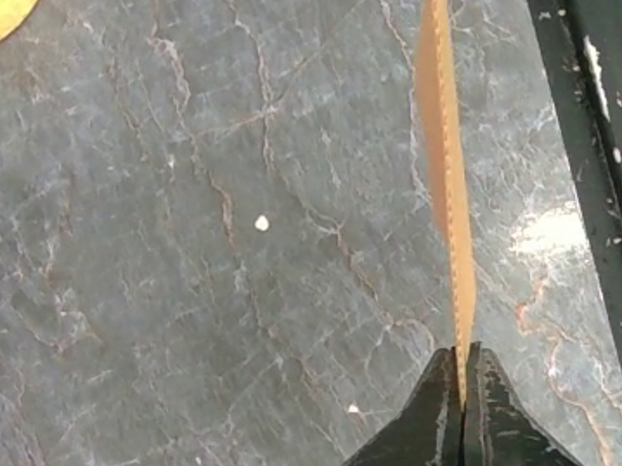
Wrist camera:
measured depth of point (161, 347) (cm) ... 36.8
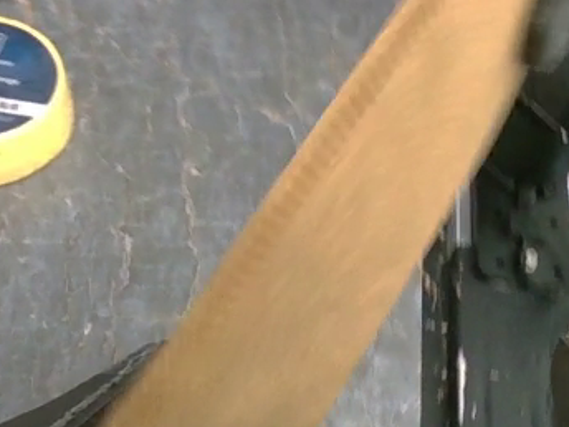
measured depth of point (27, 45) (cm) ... 45.8
